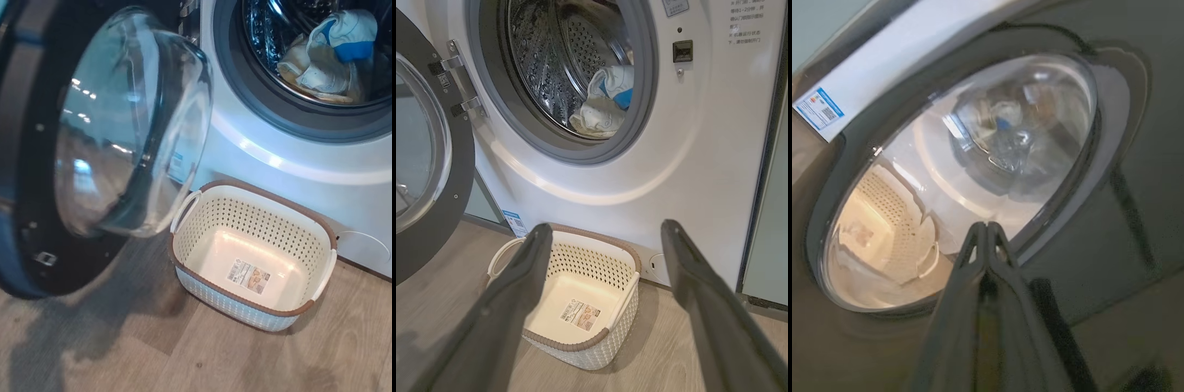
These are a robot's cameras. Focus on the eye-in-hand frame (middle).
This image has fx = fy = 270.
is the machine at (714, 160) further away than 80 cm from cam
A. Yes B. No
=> B
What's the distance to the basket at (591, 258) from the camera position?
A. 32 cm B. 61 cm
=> B
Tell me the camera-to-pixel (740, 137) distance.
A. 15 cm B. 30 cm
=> B
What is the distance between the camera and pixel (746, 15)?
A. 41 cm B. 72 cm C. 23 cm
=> C
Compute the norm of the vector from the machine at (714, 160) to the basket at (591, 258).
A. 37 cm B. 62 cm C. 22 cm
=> A
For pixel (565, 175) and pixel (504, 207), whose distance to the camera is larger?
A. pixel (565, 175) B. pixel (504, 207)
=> B
